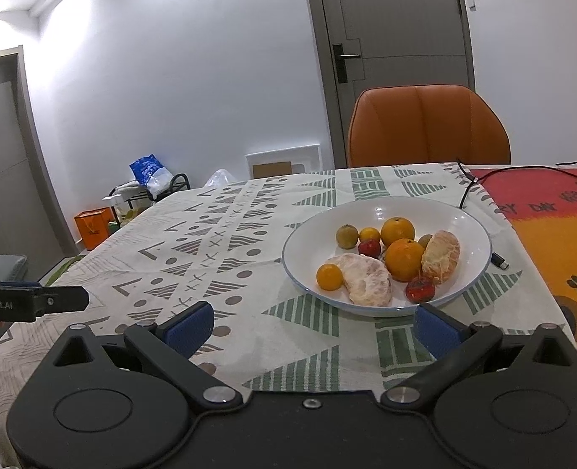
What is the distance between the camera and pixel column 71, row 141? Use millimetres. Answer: 2079 millimetres
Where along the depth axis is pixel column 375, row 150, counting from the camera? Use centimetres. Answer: 77.1 centimetres
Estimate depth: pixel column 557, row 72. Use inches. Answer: 24.8 inches
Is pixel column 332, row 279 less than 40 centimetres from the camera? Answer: yes
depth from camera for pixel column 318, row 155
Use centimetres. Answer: 178.7 centimetres
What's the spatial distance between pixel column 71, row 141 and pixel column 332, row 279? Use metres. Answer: 2.719 metres
